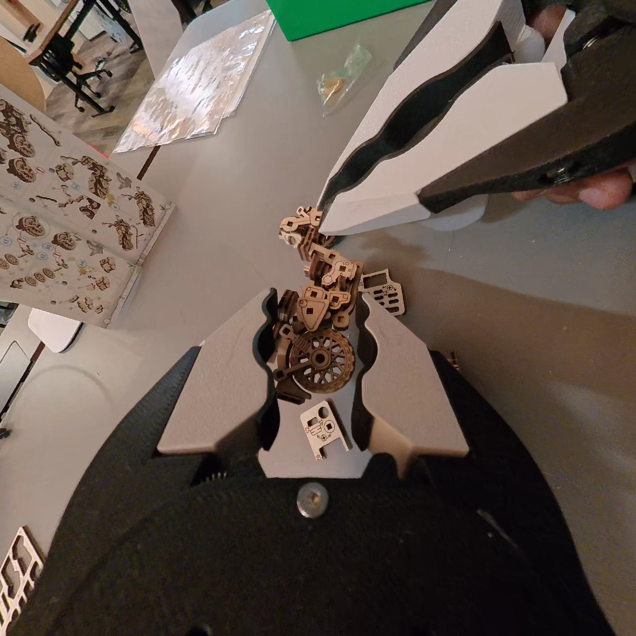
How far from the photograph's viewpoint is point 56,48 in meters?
2.863

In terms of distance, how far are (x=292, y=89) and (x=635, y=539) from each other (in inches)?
16.86

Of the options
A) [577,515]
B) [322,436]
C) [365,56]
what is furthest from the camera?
[365,56]

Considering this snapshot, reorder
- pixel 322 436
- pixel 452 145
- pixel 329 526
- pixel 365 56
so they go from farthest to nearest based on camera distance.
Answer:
1. pixel 365 56
2. pixel 322 436
3. pixel 452 145
4. pixel 329 526

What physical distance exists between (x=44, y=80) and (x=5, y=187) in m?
6.871

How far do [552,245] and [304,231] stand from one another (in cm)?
13.7

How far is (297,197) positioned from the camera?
0.244 meters

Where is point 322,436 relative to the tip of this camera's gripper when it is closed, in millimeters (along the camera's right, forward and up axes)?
(3, 11, -87)

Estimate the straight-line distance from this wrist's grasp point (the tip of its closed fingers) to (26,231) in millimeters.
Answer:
303

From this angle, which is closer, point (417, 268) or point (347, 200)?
point (347, 200)

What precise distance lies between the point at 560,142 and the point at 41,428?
0.482 meters

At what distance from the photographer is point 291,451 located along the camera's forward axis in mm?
173

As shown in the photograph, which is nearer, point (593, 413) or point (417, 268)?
point (593, 413)

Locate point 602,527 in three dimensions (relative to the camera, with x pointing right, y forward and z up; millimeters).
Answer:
(114, 107, -84)

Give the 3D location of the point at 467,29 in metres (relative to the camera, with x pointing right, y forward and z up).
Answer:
(0.049, 0.088, 0.095)

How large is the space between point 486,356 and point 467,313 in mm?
26

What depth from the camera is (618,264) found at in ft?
0.429

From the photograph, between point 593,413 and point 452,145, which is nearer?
point 452,145

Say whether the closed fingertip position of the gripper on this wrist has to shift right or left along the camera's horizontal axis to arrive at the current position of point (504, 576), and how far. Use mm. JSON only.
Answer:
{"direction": "right", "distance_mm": 29}

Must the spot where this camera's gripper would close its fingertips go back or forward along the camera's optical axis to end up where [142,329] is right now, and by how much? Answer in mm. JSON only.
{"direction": "forward", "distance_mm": 132}

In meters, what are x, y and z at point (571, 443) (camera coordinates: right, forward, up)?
(0.112, 0.119, -0.056)

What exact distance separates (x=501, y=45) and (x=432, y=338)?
12.3cm

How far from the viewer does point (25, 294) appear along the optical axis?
252 millimetres

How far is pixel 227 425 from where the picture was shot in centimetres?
6.7

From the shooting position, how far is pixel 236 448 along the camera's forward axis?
0.065 m

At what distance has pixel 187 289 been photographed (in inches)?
10.72

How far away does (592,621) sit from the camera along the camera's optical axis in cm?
4.0
